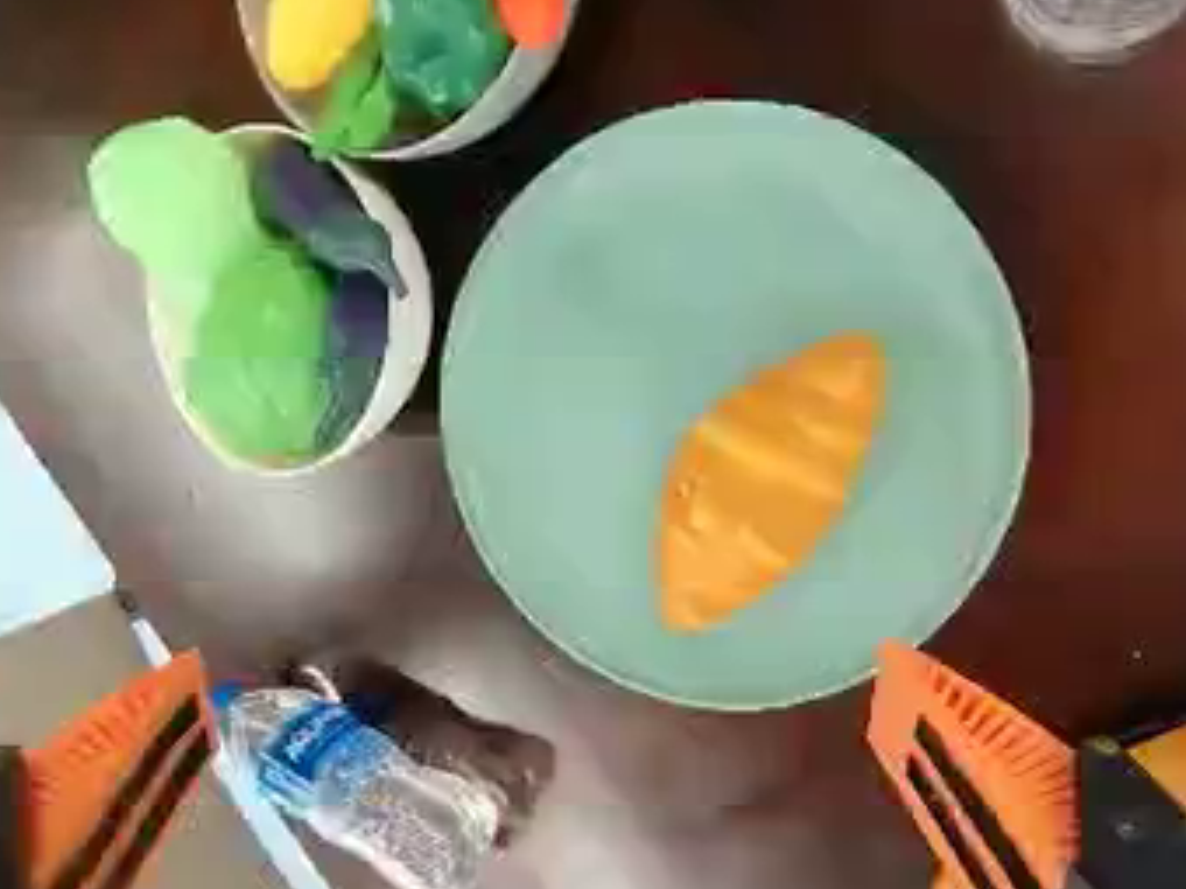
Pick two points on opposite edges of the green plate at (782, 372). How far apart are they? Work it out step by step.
Physical span ≈ 25.1 cm
Edge pixels: (488, 559), (985, 245)
Span in pixels = √((985 − 488)² + (559 − 245)²) = 588 px
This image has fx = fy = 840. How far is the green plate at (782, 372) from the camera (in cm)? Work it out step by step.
Depth = focal length × physical span ÷ span in pixels = 840 × 25.1 ÷ 588 = 35.9 cm
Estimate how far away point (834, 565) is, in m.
0.352
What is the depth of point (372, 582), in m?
0.482
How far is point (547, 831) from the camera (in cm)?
45.6
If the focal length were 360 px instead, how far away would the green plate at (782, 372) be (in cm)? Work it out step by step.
Depth = focal length × physical span ÷ span in pixels = 360 × 25.1 ÷ 588 = 15.4 cm
